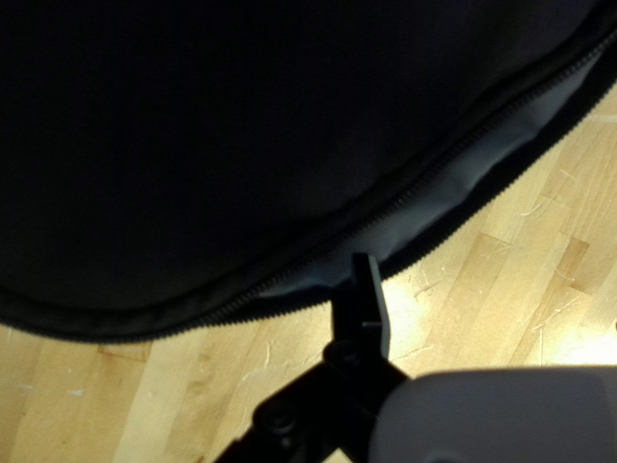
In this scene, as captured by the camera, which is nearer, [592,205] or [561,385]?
[561,385]

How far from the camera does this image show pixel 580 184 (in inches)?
11.43

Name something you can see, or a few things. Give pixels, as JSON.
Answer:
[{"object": "backpack", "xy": [162, 154]}]

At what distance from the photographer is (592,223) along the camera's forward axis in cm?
30.1

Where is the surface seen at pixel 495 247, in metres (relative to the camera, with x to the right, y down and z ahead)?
(0.120, 0.010, 0.290)

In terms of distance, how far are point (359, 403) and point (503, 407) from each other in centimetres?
3.2

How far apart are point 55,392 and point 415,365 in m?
0.22

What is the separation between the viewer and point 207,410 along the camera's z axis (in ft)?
0.92

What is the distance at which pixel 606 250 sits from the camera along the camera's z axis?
0.31 metres

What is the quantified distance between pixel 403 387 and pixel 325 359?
0.092 feet

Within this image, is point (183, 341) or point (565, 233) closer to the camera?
point (183, 341)

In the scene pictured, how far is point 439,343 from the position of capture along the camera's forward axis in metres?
0.30

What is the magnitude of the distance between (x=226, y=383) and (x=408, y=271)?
0.436 ft

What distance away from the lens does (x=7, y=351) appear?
0.24 m

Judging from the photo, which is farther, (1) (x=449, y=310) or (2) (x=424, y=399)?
(1) (x=449, y=310)

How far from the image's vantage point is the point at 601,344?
33.4cm

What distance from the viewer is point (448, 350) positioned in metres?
0.31

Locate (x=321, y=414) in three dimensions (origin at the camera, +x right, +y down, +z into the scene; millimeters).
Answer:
(3, 40, 97)
